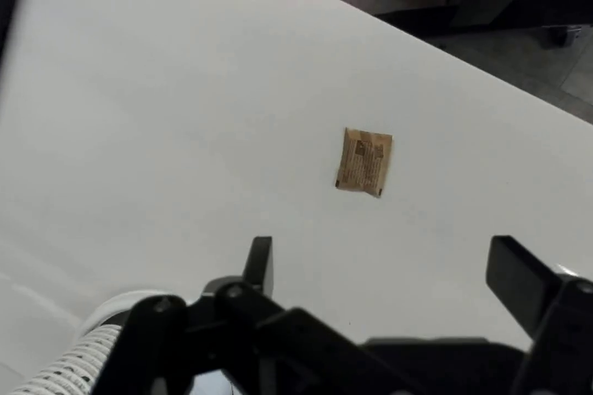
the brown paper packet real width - 4.9 cm
